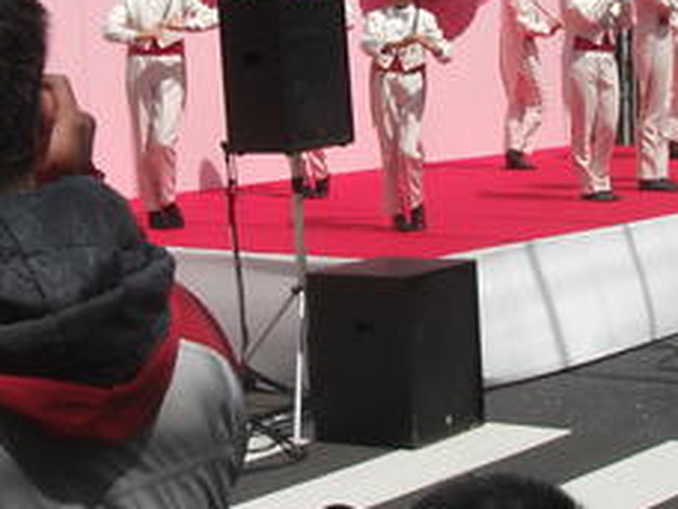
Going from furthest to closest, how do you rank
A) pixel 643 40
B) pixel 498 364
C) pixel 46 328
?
pixel 643 40, pixel 498 364, pixel 46 328

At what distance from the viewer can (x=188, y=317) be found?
225cm

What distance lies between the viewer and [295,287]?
887cm

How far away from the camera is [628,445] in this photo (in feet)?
27.5

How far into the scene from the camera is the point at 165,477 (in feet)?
6.74

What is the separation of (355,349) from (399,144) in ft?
10.8

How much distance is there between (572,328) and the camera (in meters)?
10.2

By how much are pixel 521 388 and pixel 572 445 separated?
1.35 meters

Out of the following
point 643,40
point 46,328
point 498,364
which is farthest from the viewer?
point 643,40

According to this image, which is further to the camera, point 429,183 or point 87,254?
point 429,183

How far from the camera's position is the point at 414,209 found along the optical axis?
1167 centimetres

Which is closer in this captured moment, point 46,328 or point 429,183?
point 46,328

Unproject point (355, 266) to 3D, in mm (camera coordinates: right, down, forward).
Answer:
(77, 54, 8618)

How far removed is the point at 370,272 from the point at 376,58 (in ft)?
12.7

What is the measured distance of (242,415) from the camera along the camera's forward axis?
2211mm

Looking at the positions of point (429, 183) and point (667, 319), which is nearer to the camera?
point (667, 319)

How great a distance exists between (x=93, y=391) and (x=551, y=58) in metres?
16.2

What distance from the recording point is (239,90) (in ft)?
27.3

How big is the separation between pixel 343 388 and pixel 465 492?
6.25 meters

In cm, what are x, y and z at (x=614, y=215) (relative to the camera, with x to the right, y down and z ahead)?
(171, -24, 1146)

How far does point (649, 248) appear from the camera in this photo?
10.8 meters

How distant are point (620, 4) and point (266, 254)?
14.8 feet

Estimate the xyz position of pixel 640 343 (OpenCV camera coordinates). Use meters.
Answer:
(1.77, 0.52, 10.80)
